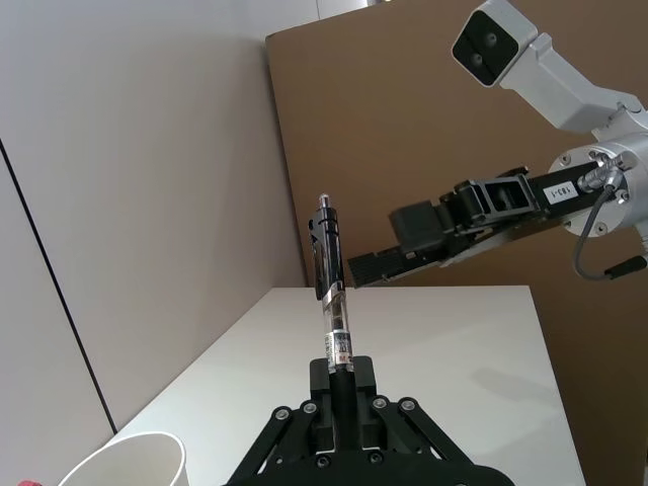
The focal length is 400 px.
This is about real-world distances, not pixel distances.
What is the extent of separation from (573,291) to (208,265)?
668 millimetres

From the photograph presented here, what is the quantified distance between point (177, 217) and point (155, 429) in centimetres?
29.7

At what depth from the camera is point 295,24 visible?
1.022 meters

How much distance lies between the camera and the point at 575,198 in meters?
0.218

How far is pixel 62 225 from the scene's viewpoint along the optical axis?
0.445m

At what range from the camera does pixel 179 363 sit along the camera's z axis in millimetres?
607

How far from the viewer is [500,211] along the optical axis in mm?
180

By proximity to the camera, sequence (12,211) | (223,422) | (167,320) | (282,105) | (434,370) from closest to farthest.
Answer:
(12,211), (223,422), (434,370), (167,320), (282,105)

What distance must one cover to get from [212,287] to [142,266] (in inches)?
6.15

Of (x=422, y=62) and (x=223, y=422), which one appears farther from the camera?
(x=422, y=62)

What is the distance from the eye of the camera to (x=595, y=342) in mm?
751

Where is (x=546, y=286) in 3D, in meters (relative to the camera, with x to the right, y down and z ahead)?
(0.421, 0.093, 0.757)

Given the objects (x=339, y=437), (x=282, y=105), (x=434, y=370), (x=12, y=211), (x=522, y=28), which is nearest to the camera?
(x=339, y=437)

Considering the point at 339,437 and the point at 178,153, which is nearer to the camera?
the point at 339,437

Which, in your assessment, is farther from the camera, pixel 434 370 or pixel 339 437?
pixel 434 370

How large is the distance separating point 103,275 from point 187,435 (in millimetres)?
219

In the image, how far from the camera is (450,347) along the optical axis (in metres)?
0.576

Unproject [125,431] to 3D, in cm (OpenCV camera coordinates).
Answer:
(-25.0, 24.2, 49.2)

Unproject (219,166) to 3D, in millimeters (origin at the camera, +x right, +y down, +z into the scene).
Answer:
(-191, -126, 712)

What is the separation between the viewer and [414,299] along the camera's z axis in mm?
756

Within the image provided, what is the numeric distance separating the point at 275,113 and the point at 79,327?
24.57 inches

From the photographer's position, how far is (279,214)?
92.0 cm

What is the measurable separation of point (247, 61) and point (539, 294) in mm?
739
